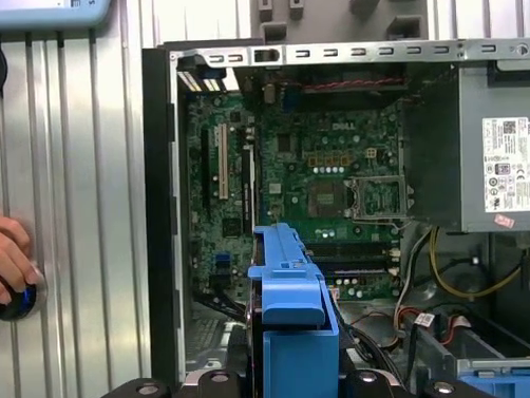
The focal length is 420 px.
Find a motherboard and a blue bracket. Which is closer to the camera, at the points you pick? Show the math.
Motherboard: pixel (319, 170), depth ≈ 48.5 cm
Blue bracket: pixel (300, 352), depth ≈ 11.8 cm
Compare the depths: 11.8 < 48.5
Closer to the camera: blue bracket
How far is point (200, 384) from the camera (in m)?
0.110
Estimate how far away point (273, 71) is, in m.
0.354
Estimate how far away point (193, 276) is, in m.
0.485
